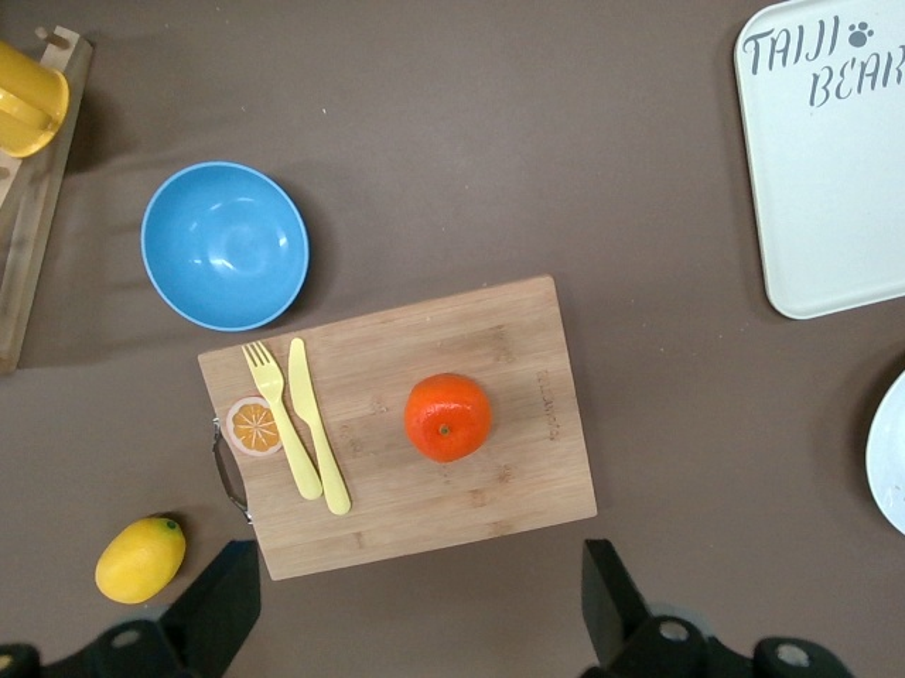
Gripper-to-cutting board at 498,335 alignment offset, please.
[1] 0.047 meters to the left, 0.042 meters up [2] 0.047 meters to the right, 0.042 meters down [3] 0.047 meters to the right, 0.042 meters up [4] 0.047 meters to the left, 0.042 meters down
[3] 0.047 meters to the right, 0.042 meters up

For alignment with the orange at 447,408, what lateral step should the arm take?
0.002 meters to the right

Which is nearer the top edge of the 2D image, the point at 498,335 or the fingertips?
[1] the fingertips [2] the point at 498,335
[2] the point at 498,335

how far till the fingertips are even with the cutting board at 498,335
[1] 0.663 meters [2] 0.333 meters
[2] 0.333 meters

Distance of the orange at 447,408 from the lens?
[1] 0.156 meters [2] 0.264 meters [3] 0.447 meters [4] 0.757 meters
[3] 0.447 meters

